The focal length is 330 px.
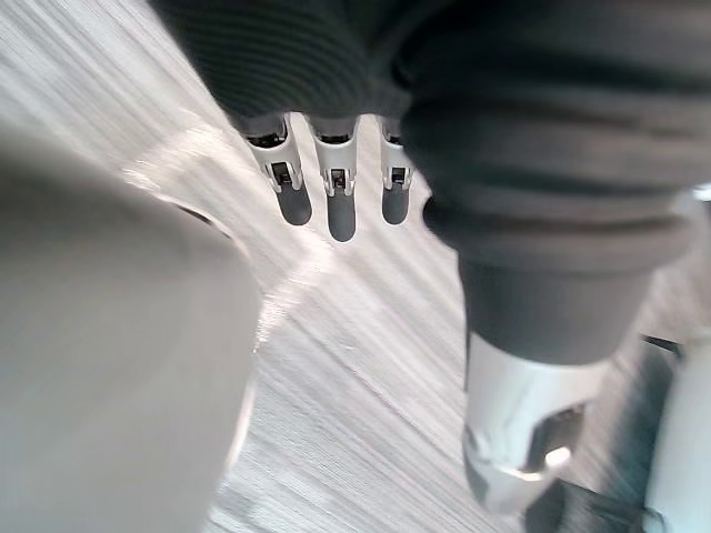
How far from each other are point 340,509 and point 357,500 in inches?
1.20

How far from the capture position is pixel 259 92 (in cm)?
8.3

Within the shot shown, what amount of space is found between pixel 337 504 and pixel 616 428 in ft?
2.736

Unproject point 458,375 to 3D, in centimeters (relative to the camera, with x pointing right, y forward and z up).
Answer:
(18.5, 66.5, -19.6)

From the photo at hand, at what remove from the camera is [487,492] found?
0.086 metres

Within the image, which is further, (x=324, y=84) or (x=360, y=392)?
(x=360, y=392)

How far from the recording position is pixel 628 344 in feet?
3.182

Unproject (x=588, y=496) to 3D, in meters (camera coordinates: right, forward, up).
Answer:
(0.513, 0.771, -0.506)

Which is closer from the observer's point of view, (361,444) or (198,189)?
(198,189)

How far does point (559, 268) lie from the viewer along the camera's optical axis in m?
0.047

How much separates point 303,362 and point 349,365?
0.080m

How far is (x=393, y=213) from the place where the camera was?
15.6 centimetres

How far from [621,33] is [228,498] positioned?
56.4 centimetres

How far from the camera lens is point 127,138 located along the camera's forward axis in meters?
0.423

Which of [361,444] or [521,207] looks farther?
[361,444]

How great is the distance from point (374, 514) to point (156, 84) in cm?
72.0

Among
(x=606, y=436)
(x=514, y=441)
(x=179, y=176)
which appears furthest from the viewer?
(x=606, y=436)

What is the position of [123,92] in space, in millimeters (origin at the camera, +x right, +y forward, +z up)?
(-305, 426, 233)

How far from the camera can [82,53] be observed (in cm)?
40.8

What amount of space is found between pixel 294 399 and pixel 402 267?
0.950 feet

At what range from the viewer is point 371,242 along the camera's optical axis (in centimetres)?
58.9

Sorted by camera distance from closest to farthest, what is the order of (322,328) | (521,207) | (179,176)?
1. (521,207)
2. (179,176)
3. (322,328)

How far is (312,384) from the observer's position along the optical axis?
0.522m
